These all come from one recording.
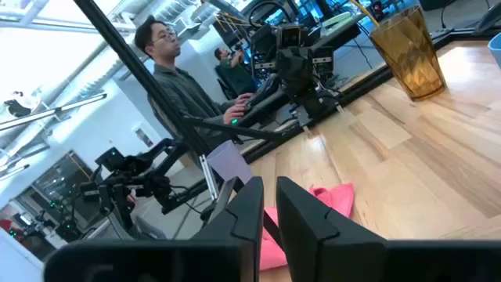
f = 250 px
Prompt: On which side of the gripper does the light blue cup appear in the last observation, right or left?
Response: Right

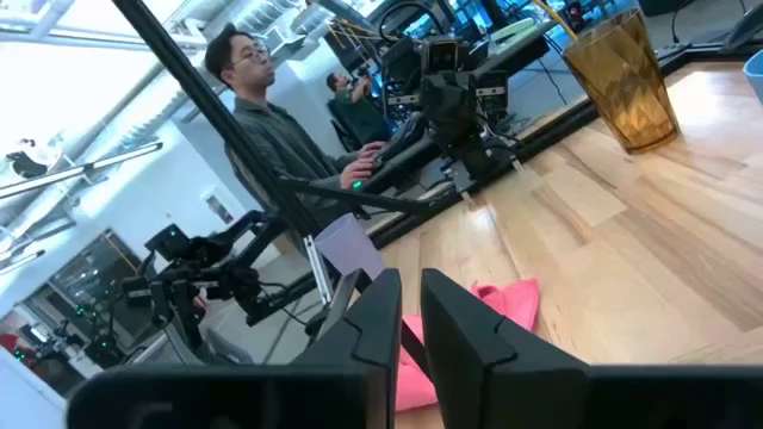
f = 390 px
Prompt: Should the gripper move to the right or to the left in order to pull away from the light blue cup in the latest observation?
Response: Left

